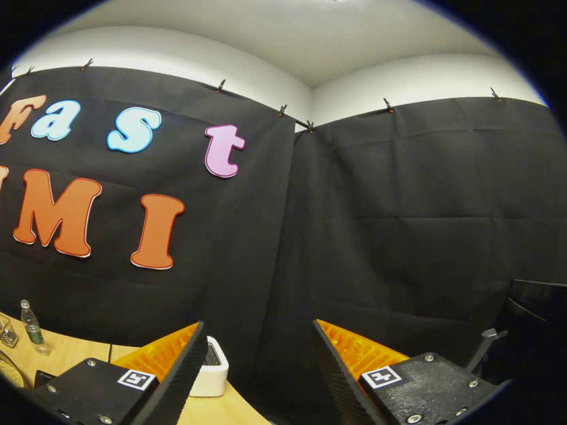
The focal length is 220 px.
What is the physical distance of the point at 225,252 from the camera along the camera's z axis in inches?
34.59

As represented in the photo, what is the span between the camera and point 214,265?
2.768 ft

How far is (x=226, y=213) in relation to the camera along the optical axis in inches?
35.00

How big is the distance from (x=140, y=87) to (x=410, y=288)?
1.375 meters

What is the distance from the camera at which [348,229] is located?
84.8cm

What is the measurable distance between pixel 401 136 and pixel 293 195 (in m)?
0.634

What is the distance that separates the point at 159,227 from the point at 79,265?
373mm

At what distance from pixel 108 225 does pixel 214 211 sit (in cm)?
43.1

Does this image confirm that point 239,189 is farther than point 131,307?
Yes

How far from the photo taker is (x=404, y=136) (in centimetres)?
76.7

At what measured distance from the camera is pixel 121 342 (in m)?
0.537

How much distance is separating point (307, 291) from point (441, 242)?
588 mm

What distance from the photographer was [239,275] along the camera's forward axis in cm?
91.1

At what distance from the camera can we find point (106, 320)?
0.525 m

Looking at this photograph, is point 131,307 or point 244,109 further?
point 244,109

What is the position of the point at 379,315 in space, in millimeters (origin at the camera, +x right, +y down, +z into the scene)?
(347, 389, 622)

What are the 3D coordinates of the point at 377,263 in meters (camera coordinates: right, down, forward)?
(0.342, 0.196, 0.708)

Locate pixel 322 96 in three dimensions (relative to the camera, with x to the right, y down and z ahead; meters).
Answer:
(0.527, -1.623, 2.314)

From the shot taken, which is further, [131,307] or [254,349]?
[254,349]

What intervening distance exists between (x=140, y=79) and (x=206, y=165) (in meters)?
0.608

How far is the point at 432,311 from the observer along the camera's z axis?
49.9 centimetres
